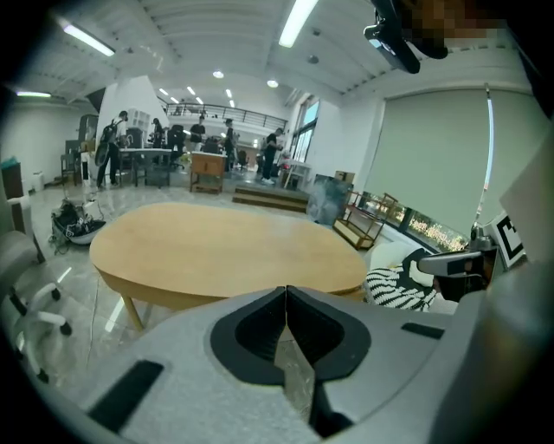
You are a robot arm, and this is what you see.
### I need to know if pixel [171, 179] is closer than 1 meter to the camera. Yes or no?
No.

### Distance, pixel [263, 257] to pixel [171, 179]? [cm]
323.9 centimeters.

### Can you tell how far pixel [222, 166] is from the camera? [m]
2.241 meters.

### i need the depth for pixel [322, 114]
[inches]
122.9 inches.

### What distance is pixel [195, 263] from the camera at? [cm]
27.5 centimeters.

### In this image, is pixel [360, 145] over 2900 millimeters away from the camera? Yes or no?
No.

